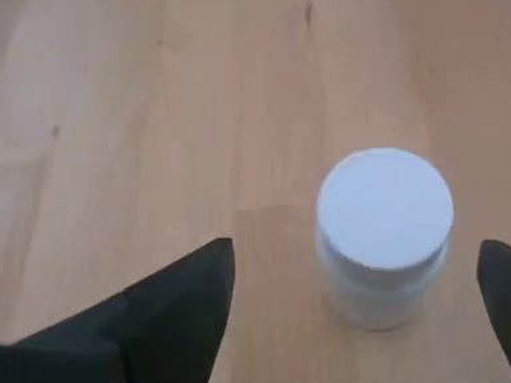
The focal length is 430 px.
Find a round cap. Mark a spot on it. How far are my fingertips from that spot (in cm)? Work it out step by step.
Where the fingertips would meet: pixel (359, 268), depth ≈ 10.9 cm
Round cap: pixel (386, 208), depth ≈ 11.2 cm
Forward = object depth - fingertip depth = 11.2 - 10.9 = 0.3 cm
Right of the fingertips ≈ 0.7 cm
Down from the fingertips ≈ -1.5 cm
Straight-line distance = √(forward² + right² + down²) = √(0.3² + 0.7² + (-1.5)²) = 1.7 cm
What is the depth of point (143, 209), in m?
0.20
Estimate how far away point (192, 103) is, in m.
0.23
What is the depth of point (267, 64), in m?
0.23
